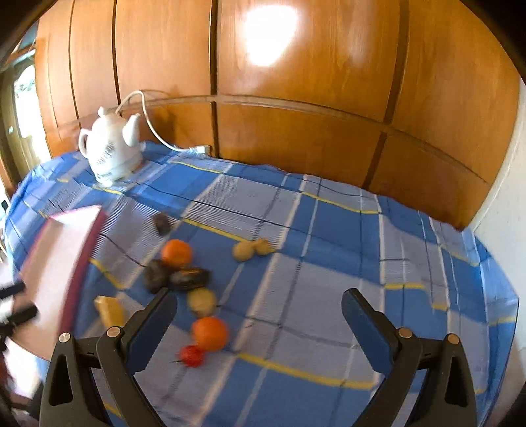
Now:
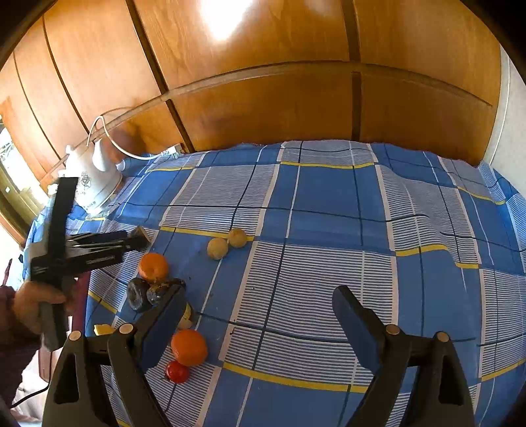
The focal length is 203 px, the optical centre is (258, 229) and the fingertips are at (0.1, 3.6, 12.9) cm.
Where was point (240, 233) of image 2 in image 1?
[265, 244]
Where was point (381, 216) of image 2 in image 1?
[377, 255]
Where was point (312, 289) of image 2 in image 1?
[320, 300]
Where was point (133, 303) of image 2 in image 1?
[150, 283]
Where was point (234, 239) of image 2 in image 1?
[260, 248]
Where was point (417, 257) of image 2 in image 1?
[401, 292]
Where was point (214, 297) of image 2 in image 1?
[234, 292]
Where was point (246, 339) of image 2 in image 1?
[261, 333]
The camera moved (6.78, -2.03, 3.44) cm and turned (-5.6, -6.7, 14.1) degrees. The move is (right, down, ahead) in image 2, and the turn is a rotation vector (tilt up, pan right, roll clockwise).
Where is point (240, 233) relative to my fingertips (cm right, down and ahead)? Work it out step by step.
Same point in image 1: (265, 244)
Lens distortion: small
With the camera's turn undone = (265, 244) rotated by (5.6, 6.7, -14.1) degrees = (290, 219)
Shift in x = 290 - 240 = 50 px
Pixels from centre = 290 - 258 = 32 px
Depth = (focal length × move right - pixels from centre × move ahead) / shift = (203 × 6.78 - 32 × 3.44) / 50 = (1376.34 - 110.08) / 50 = 1266.26 / 50 = 25.3 cm
Right of the camera = (x - centre x) × depth / focal length = (240 - 258) × 25.3 / 203 = -2.2 cm
Down from the camera = (y - centre y) × depth / focal length = (233 - 229) × 25.3 / 203 = 0.5 cm
From the fingertips = (right, down, depth) - fingertips = (-2.2, 0.5, 25.3) - (0.1, 3.6, 12.9) = (-2.3, -3.1, 12.4) cm
Between the fingers? no
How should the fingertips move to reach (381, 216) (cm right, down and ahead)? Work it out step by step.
Same point in image 1: (377, 255)
Lens distortion: too large to triangulate
Depth by eye ≈ 23.3 cm
Right of the camera ≈ 16.4 cm
Down from the camera ≈ -1.7 cm
From the fingertips = (right, down, depth) - fingertips = (16.4, -1.7, 23.3) - (0.1, 3.6, 12.9) = (16.3, -5.3, 10.4) cm
Between the fingers? no
